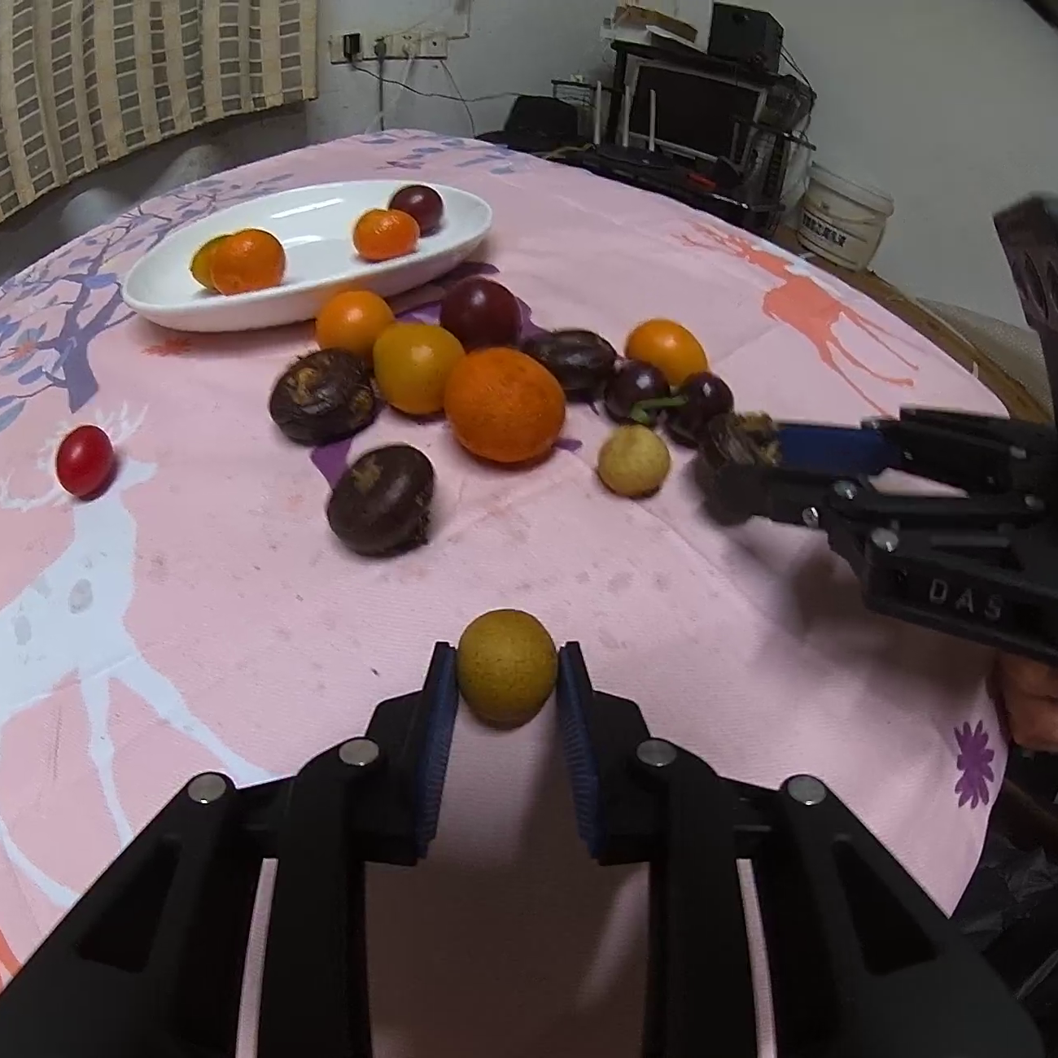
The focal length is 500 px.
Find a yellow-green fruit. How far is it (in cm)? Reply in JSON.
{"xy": [504, 648], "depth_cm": 10.8}
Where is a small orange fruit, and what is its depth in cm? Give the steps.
Location: (504, 405)
Opposite edges: (448, 378), (558, 433)
Size in pixels = √((558 - 448)² + (433 - 378)²) = 123 px
True size ≈ 4.3 cm
Depth = focal length × true size / size in pixels = 500 × 4.3 / 123 = 17.5 cm
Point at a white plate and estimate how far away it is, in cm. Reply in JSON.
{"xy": [310, 222], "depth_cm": 32.9}
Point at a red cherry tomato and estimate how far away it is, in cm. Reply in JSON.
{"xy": [85, 456], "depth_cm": 15.3}
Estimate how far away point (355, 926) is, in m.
0.044
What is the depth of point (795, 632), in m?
0.141
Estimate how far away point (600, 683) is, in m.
0.133
